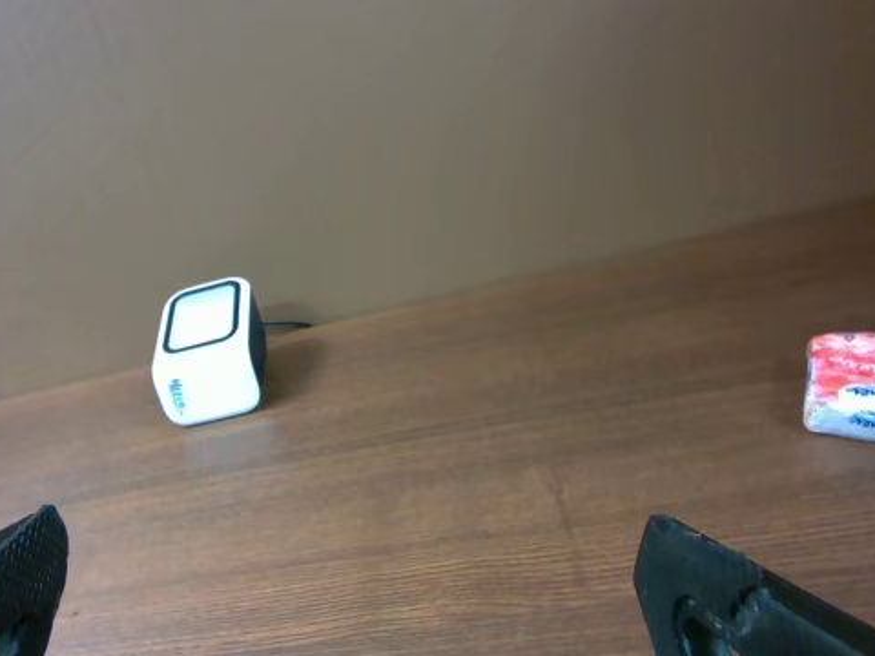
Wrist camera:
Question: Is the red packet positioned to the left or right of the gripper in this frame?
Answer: right

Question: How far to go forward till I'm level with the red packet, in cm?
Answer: about 20.9cm

